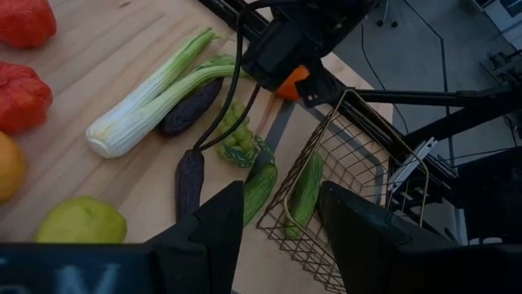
1. teleop here, will the dark purple eggplant at x=183, y=114 fit between the pads at 6 cm open?
yes
2. Please tell me the depth of the cucumber at x=305, y=197 as seen from the camera. Reply in plain English.
Close to 43.1 cm.
